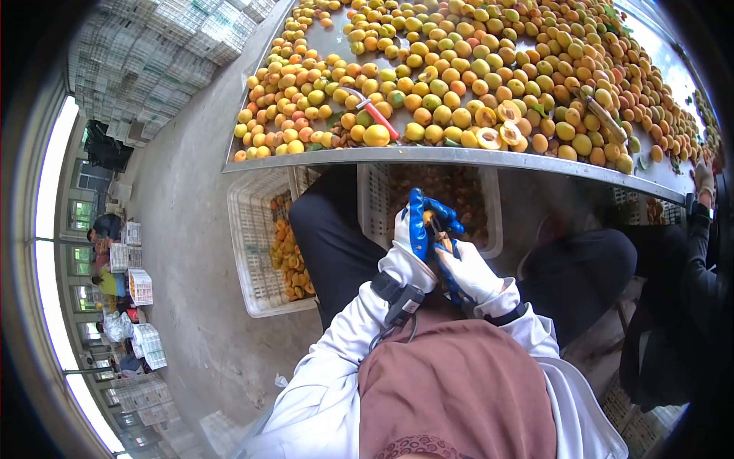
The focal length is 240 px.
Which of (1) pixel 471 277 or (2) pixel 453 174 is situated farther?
(2) pixel 453 174

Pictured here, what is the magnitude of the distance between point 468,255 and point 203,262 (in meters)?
1.60

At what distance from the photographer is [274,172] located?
2.735 ft

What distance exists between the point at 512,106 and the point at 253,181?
87.7 cm

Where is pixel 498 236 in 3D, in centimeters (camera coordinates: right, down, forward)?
(28.4, 1.8, 49.3)

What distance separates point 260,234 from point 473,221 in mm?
817

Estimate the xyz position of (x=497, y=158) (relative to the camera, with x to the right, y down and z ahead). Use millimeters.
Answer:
(199, -116, 335)

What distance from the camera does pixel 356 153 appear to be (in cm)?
42.2

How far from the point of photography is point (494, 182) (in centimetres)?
49.3

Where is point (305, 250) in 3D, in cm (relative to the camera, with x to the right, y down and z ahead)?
(-14.3, 4.4, 45.9)

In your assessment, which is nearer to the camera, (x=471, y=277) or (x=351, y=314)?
(x=471, y=277)

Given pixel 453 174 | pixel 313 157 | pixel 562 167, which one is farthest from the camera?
pixel 453 174

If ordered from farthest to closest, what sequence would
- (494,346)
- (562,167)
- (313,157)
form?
(313,157), (562,167), (494,346)

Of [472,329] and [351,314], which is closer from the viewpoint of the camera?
[472,329]

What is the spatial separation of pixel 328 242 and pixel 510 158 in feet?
1.19

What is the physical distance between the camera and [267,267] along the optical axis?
89.2cm

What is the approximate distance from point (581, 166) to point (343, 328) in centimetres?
49.9

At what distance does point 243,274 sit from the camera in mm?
761

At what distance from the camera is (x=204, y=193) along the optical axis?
129.5 cm

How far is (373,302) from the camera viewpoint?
1.196 feet

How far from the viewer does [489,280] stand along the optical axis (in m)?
0.32

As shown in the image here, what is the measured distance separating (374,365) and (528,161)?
1.264 feet

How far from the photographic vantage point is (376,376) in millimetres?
248
